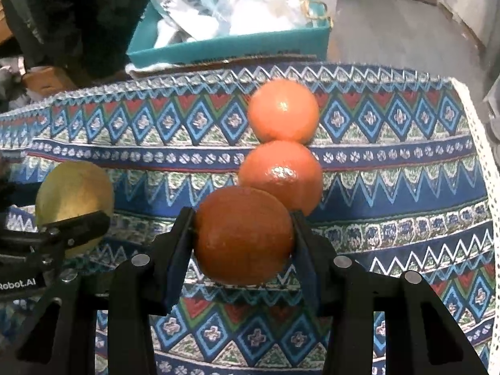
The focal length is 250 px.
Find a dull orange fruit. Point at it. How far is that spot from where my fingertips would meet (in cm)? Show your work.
Where the fingertips would meet: at (242, 220), depth ≈ 12.9 cm
Dull orange fruit: at (282, 109), depth ≈ 19.3 cm
Forward = object depth - fingertip depth = 19.3 - 12.9 = 6.4 cm
Right of the fingertips ≈ 3.3 cm
Down from the fingertips ≈ -7.1 cm
Total distance = √(forward² + right² + down²) = √(6.4² + 3.3² + (-7.1)²) = 10.1 cm
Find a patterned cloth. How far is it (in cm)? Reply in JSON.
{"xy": [405, 201], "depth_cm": 19.2}
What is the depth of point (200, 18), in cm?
41.1
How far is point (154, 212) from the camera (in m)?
0.229
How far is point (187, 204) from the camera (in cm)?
23.0
